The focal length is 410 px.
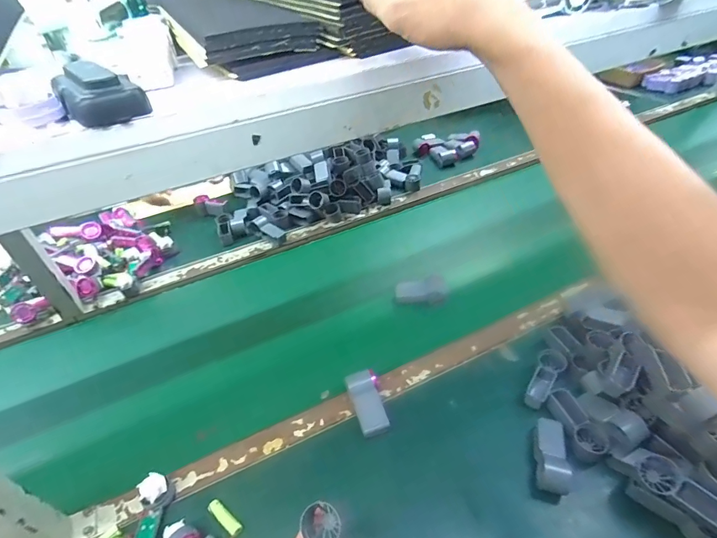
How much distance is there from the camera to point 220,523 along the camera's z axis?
19.40 inches

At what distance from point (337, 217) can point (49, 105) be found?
2.336 ft

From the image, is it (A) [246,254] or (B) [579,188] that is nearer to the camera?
(B) [579,188]

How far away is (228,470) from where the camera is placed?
54.9 centimetres

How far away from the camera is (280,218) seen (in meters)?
0.981

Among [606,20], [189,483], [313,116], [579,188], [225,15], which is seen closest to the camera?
[579,188]

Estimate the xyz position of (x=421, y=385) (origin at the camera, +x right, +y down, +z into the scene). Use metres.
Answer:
(0.095, 0.176, 0.616)

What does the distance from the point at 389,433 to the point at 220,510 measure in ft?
0.766

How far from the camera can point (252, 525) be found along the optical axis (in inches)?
19.80

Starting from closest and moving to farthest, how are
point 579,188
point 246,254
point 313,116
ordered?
point 579,188 < point 313,116 < point 246,254

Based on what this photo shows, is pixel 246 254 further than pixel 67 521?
Yes

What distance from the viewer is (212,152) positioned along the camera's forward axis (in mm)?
335

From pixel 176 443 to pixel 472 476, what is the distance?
21.45 inches

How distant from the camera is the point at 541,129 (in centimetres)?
29.4

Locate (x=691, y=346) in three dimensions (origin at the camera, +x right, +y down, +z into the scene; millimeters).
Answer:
(224, 52, 274)

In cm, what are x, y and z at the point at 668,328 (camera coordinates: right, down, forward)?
(21.6, 4.1, 28.3)

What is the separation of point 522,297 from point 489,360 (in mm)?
165

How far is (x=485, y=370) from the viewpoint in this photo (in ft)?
2.098

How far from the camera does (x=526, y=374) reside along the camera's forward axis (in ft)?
2.051

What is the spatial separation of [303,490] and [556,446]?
33.1 centimetres

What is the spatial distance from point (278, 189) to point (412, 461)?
2.403ft

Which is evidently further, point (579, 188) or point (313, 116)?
point (313, 116)

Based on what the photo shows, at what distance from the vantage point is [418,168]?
3.656 ft
